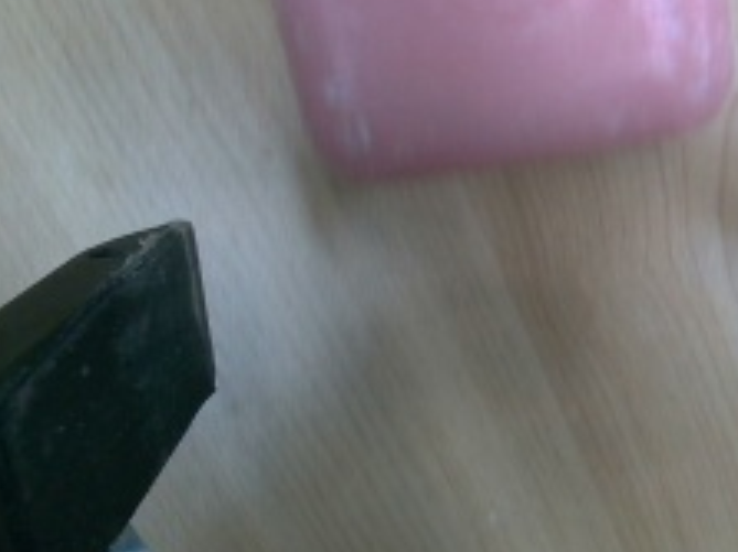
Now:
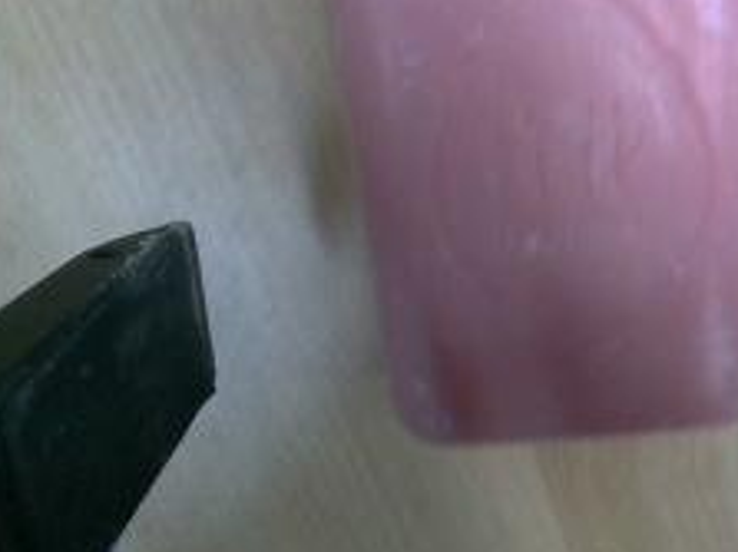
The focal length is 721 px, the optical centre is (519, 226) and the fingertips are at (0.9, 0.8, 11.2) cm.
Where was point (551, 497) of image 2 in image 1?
[520, 310]
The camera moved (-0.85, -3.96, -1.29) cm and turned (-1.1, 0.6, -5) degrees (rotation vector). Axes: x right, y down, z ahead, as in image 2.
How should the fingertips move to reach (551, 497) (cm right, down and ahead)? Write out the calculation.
Same point in image 1: (520, 310)
Lens distortion: small
Without the rotation = (520, 310) rotated by (1.1, -0.6, 5) degrees = (506, 295)
Disparity in y = 295 - 497 = -202 px
Pixels from centre = 295 - 226 = 69 px
Depth = (focal length * move down - pixels from centre * move ahead) / disparity = (721 * (-3.96) - 69 * (-1.29)) / (-202) = (-2855.16 - (-89.01)) / (-202) = -2766.15 / (-202) = 13.7 cm
Right of the camera = (x - centre x) * depth / focal length = (551 - 519) * 13.7 / 721 = 0.6 cm
Down from the camera = (y - centre y) * depth / focal length = (497 - 226) * 13.7 / 721 = 5.1 cm
Offset = (right, down, depth) - fingertips = (0.6, 5.1, 13.7) - (0.9, 0.8, 11.2) = (-0.3, 4.3, 2.5) cm
Between the fingers? no
